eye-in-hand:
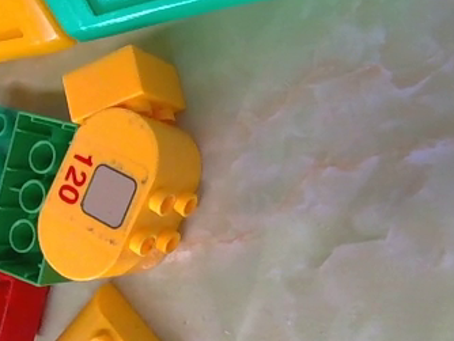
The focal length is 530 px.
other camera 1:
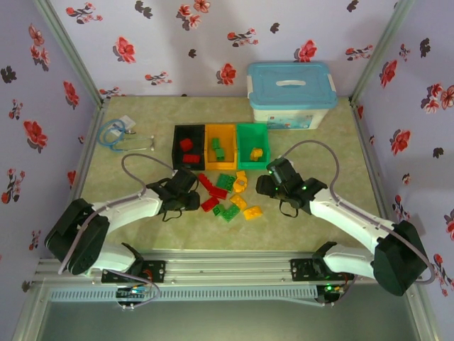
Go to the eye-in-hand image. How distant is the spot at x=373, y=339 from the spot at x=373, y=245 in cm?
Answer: 3.2 centimeters
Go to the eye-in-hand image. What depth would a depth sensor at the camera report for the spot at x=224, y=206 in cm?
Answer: 20.7 centimeters
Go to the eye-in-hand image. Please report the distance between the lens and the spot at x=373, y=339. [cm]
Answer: 17.8 centimeters
